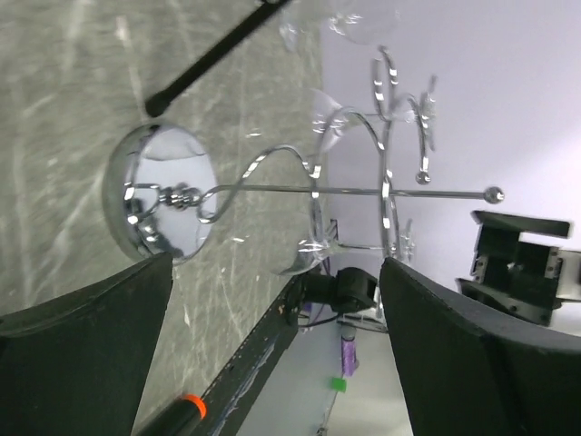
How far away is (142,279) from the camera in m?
0.119

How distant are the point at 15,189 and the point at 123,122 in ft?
0.362

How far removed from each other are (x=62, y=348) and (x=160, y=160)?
296 millimetres

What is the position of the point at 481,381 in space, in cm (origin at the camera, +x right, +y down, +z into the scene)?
(3.8, 3.2, 7.0)

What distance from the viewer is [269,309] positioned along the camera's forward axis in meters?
0.626

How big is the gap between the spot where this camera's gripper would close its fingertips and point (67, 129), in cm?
22.2

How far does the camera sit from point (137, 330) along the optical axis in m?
0.114

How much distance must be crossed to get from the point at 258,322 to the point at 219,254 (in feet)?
0.580

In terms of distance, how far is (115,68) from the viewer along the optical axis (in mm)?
307

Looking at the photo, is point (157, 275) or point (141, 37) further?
point (141, 37)

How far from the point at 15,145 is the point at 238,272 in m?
0.329

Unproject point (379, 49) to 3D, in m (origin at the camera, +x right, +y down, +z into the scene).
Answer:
(0.205, -0.386, 0.799)

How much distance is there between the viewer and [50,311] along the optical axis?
8.4cm

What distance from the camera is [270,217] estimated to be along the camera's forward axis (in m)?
0.611

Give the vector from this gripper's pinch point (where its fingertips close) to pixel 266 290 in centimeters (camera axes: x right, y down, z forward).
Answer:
(-3.4, 10.3, 46.5)

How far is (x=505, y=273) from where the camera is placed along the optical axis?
47.1 cm

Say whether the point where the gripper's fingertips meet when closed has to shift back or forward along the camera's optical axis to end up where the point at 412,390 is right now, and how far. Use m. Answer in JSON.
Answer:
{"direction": "back", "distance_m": 0.040}

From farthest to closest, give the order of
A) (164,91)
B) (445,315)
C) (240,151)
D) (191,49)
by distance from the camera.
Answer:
(240,151) → (191,49) → (164,91) → (445,315)

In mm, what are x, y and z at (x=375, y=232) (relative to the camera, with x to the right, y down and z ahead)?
(238, 35, 984)

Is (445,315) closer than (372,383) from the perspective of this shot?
Yes

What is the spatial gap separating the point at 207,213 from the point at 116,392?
322mm

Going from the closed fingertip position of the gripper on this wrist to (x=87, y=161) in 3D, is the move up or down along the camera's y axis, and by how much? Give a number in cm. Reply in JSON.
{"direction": "up", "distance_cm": 6.6}

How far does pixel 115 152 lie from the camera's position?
0.313 metres

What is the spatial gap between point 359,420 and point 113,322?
4.931 ft

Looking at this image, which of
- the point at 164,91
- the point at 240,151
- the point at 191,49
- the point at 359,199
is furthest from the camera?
the point at 359,199

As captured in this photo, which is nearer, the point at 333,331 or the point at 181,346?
the point at 181,346

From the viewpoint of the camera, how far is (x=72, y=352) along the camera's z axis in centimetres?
8.1
